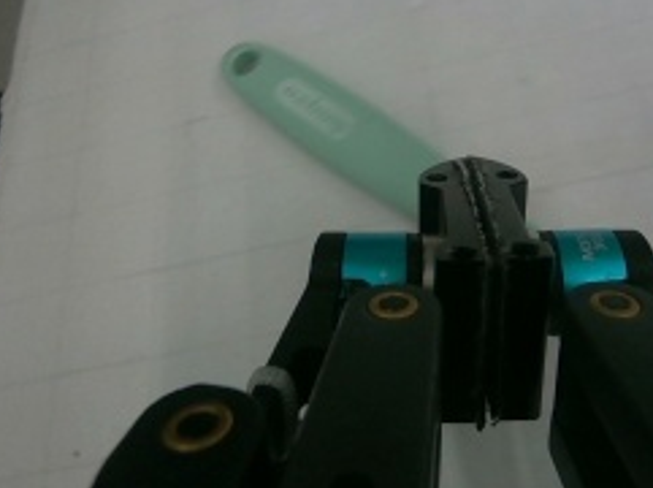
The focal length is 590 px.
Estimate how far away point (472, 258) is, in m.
0.076
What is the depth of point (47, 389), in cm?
13.0
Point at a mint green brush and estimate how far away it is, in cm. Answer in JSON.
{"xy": [353, 136], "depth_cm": 14.4}
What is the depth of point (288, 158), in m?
0.145
